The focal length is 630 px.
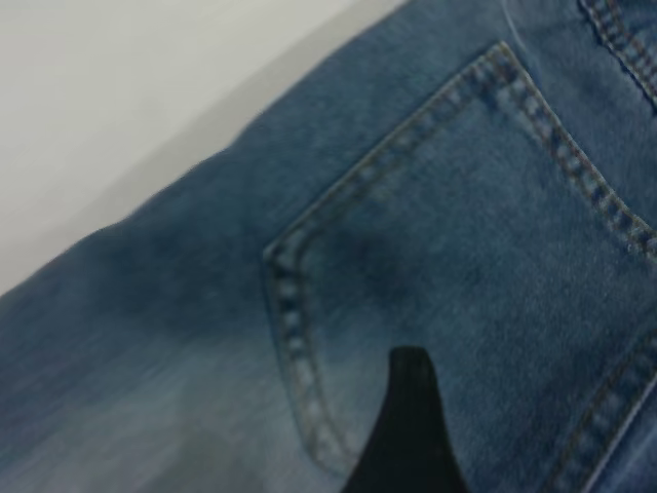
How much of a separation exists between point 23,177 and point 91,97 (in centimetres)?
3.5

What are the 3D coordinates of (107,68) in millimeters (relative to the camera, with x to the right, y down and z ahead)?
(-77, -63, 214)

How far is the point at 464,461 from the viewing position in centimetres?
18.1

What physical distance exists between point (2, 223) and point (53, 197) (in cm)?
1.7

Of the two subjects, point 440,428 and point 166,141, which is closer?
point 440,428

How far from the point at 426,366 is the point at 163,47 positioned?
0.516 feet

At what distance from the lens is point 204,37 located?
0.223 metres

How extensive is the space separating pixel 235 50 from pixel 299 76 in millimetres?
24

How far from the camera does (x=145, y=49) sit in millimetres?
218

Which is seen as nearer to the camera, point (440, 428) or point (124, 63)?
point (440, 428)

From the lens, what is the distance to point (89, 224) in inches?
8.07

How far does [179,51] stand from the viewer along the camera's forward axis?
0.723ft

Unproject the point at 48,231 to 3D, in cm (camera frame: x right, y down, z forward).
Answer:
(-9.1, -0.7, 20.2)

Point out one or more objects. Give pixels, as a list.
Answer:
- back pocket [461, 256]

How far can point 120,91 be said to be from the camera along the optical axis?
214 mm

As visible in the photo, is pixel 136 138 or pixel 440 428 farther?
pixel 136 138

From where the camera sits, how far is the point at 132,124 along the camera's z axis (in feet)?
0.699

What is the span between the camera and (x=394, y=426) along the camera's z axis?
9.6cm
